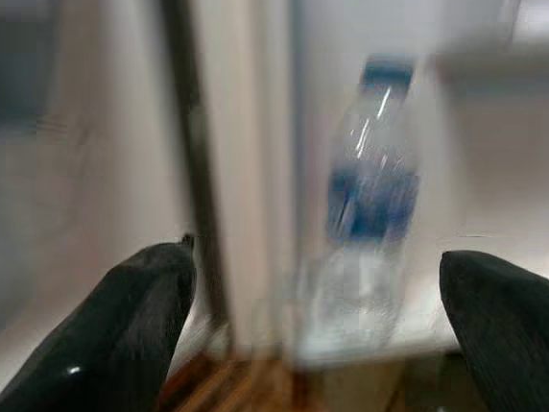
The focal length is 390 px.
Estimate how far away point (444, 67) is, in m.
0.272
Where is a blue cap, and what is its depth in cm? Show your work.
Position in the image: (400, 75)
Endpoints: (364, 69), (411, 74)
Size in pixels = sqrt((411 - 364)^2 + (74 - 69)^2) = 47 px
Physical size: about 3.4 cm
Distance from the camera = focal length * physical size / size in pixels = 390 * 3.4 / 47 = 28.2 cm
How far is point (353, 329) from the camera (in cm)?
32.7
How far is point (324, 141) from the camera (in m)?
0.287
